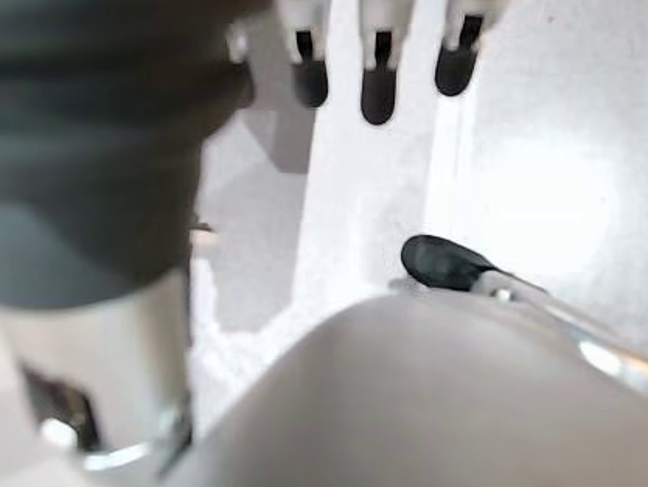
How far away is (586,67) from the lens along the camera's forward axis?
616 mm

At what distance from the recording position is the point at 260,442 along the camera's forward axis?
10.9cm

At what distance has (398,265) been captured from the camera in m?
0.65

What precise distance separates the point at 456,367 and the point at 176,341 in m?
0.09

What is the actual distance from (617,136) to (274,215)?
455 millimetres

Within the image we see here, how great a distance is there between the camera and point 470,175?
643mm

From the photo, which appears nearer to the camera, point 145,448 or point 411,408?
point 145,448

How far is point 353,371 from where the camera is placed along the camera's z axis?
0.14 metres

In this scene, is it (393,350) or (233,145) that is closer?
(393,350)

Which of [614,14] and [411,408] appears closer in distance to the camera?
[411,408]

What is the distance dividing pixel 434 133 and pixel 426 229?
13.4cm

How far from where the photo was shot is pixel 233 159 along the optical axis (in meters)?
0.78

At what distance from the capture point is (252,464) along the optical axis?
10.4cm

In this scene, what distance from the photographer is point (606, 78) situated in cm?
60.8

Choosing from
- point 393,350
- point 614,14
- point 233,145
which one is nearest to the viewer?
point 393,350

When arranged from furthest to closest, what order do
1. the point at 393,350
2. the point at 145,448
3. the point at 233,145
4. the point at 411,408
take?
the point at 233,145 > the point at 393,350 > the point at 411,408 > the point at 145,448

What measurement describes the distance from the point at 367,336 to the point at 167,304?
8.8 cm

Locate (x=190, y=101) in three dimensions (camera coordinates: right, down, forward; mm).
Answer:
(-17, -18, 60)

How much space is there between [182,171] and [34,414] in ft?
0.18

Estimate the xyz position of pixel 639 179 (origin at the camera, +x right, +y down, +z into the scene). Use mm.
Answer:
(368, -75, 584)

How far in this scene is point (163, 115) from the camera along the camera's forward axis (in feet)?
0.19

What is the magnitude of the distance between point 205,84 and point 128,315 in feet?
0.12

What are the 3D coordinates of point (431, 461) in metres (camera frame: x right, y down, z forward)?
(0.024, 0.048, 0.113)
